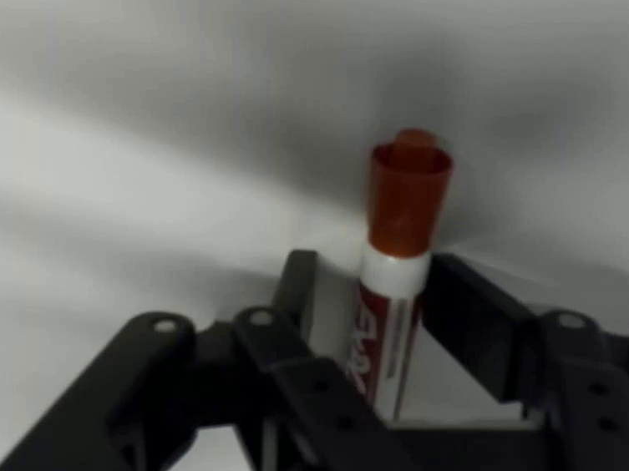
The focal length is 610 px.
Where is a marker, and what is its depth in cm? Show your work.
Location: (410, 162)
Edges: (361, 265), (425, 279)
Size in the image = √((425 - 361)² + (279 - 265)²) = 66 px
Actual size ≈ 1.6 cm
Distance = focal length × actual size / size in the image = 610 × 1.6 / 66 = 14.8 cm
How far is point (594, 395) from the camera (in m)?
0.09
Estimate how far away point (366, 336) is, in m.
0.16
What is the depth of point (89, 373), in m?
0.11
